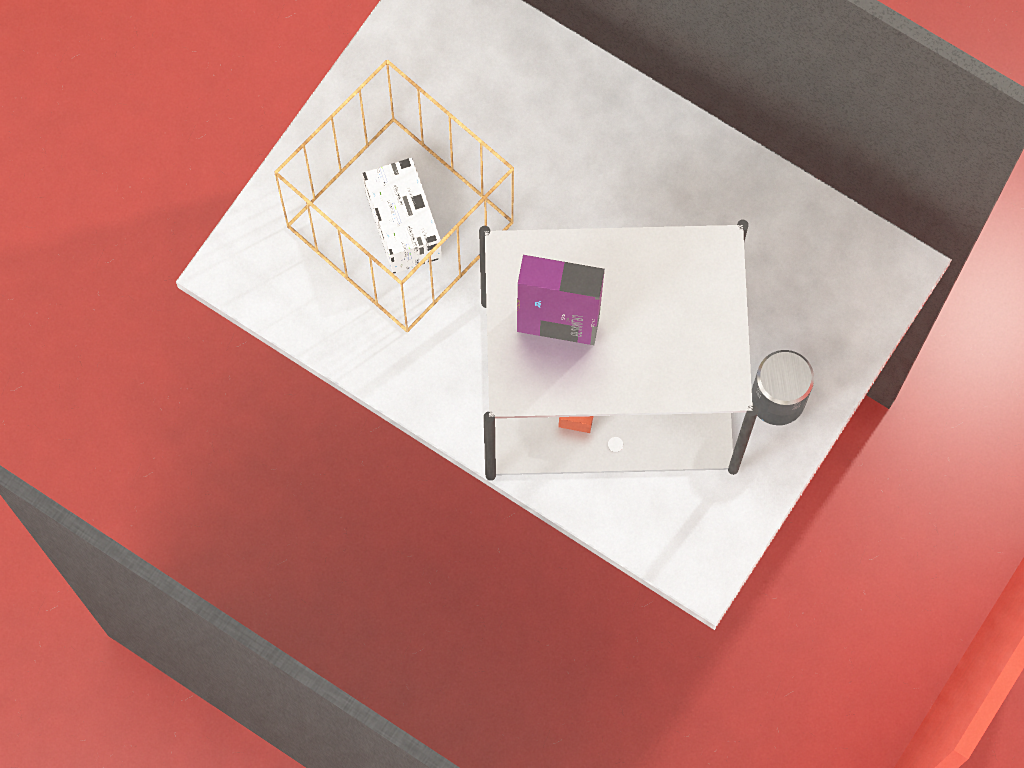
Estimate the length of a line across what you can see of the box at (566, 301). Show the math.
True span ≈ 9.8 cm
Edges: (517, 292), (600, 307)
Apparent span = √((600 - 517)² + (307 - 292)²) = 84 px
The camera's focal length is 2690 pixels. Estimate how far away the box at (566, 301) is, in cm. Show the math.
Depth = focal length × true span / apparent span = 2690 × 9.8 / 84 = 313.8 cm
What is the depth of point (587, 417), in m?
3.512
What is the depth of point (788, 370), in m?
3.469
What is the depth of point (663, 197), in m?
3.651
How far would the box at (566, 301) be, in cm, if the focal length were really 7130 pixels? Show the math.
Depth = focal length × true span / apparent span = 7130 × 9.8 / 84 = 831.8 cm
